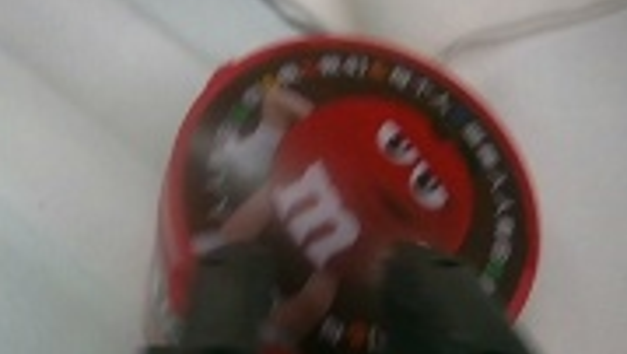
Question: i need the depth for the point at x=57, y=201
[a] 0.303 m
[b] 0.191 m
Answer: b

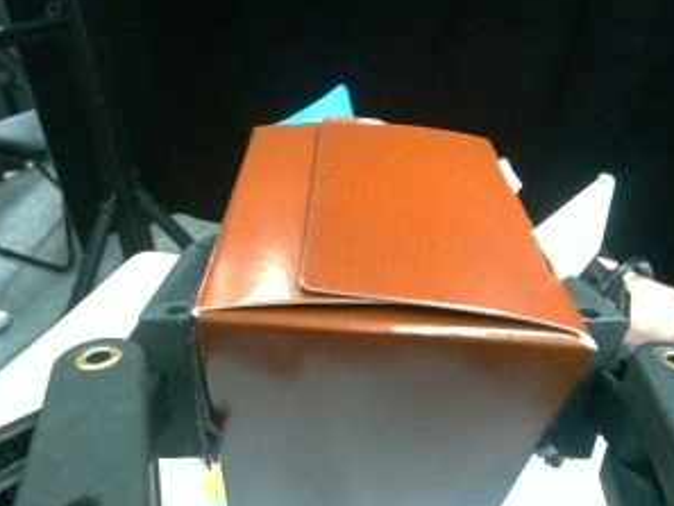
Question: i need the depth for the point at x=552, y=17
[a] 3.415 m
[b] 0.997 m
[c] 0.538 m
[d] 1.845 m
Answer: b

